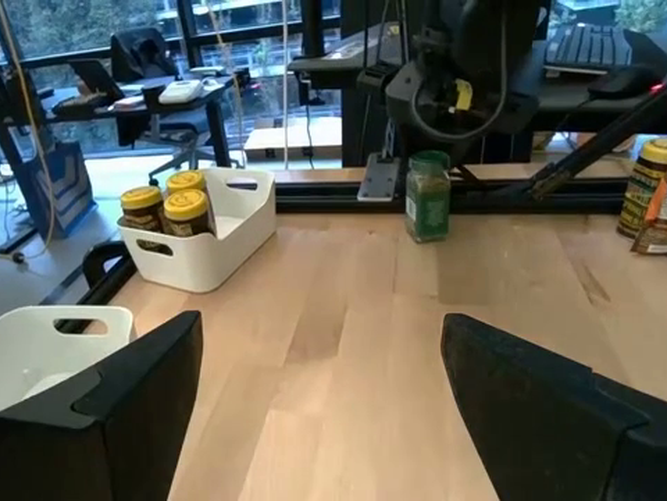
(1) Along the camera's left-right direction, which way would the yellow-lidded jar @ (186,206) have to move to get farther from the green-lidded jar @ (427,201): right or left?
Solution: left
(2) Turned a quarter turn counterclockwise, would the yellow-lidded jar @ (186,206) sit above the green-lidded jar @ (427,201) in the picture?
Solution: no
